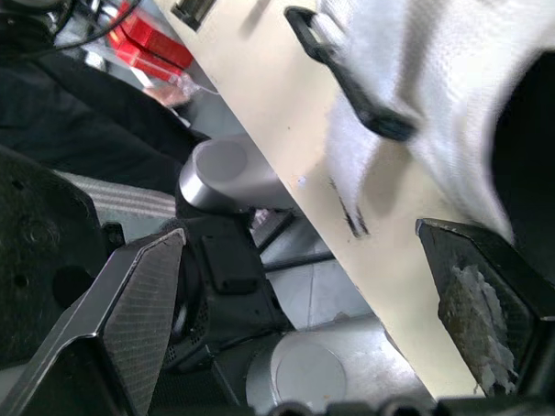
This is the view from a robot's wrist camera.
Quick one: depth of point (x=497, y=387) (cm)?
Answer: 6.9 centimeters
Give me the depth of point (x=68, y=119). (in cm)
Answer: 67.4 centimeters
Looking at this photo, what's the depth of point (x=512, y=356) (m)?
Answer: 0.064 meters
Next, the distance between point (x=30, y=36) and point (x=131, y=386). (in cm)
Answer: 30.4 centimeters
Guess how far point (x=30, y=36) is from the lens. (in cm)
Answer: 26.8 centimeters
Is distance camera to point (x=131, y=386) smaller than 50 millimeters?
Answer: no
